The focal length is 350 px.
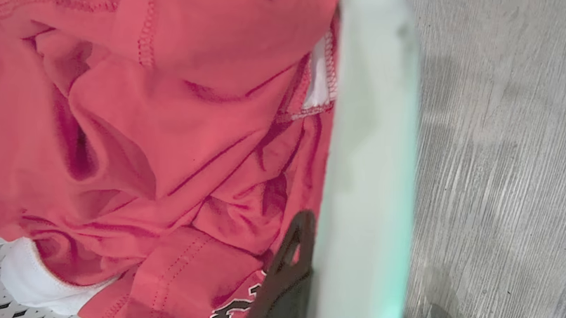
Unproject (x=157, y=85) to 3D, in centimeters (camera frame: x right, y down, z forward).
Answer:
(-5.1, -3.0, 15.0)

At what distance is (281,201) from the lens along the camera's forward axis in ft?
0.622

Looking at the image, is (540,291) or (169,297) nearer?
(169,297)

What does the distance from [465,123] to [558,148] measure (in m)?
0.101

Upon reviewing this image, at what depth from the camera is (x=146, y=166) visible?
0.171 meters

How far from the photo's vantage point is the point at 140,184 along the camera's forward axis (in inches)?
6.88

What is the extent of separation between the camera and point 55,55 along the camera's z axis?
162 millimetres

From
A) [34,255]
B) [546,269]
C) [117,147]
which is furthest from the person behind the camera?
[546,269]

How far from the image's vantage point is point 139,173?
0.173 meters

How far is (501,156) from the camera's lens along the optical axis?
1.179 feet

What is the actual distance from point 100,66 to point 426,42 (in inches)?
13.17

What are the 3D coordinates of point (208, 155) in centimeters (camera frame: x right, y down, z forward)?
(-3.3, -0.2, 16.0)

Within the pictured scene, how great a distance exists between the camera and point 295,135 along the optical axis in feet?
0.579

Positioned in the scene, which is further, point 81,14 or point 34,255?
point 34,255

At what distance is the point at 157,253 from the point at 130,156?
1.97 inches

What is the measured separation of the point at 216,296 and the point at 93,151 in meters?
0.092

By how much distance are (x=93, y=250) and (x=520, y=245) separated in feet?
1.325

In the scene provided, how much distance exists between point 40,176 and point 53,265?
0.056m

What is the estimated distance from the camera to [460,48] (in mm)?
365

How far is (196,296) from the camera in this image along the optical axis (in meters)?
0.176

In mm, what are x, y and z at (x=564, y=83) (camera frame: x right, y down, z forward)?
(301, -81, 337)

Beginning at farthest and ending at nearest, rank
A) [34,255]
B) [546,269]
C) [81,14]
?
[546,269] → [34,255] → [81,14]

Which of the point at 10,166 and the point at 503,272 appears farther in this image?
the point at 503,272
